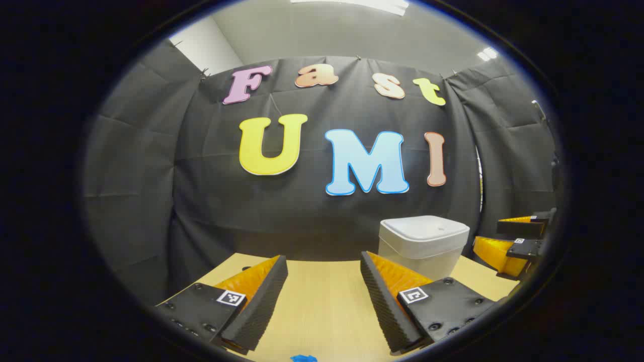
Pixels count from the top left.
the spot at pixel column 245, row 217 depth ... 49.5 cm
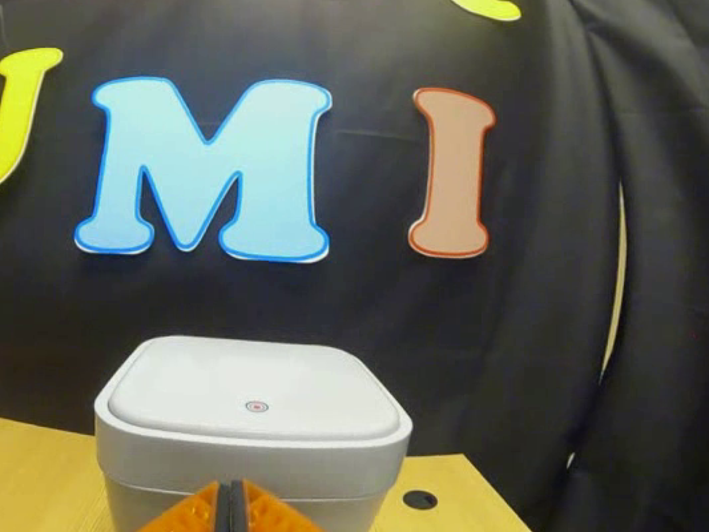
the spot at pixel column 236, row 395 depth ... 23.6 cm
